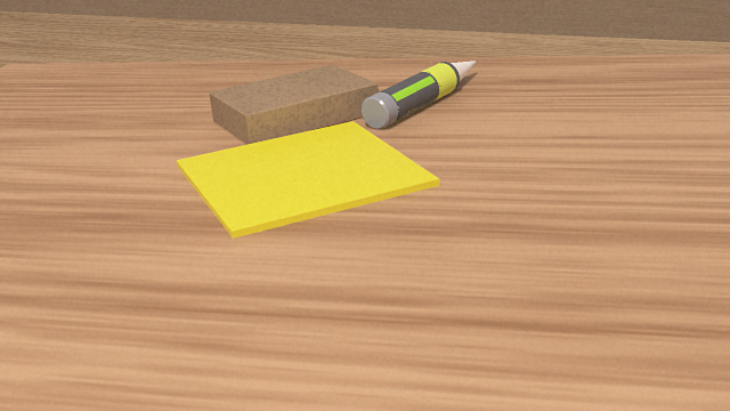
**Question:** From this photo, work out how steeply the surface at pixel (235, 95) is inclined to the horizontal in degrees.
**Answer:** 0 degrees

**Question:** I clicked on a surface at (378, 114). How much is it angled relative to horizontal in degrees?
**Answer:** 90 degrees

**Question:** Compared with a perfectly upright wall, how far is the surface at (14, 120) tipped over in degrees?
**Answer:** 90 degrees

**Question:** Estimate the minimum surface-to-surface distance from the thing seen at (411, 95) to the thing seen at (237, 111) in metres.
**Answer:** 0.004 m

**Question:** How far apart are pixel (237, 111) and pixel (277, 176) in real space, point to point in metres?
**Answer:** 0.068 m

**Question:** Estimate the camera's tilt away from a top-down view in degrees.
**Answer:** 66 degrees

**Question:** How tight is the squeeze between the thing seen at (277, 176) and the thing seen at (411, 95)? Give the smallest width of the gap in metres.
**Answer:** 0.004 m

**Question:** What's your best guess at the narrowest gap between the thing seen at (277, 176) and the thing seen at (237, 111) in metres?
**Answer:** 0.004 m

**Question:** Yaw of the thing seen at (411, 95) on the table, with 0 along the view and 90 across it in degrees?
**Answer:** 39 degrees

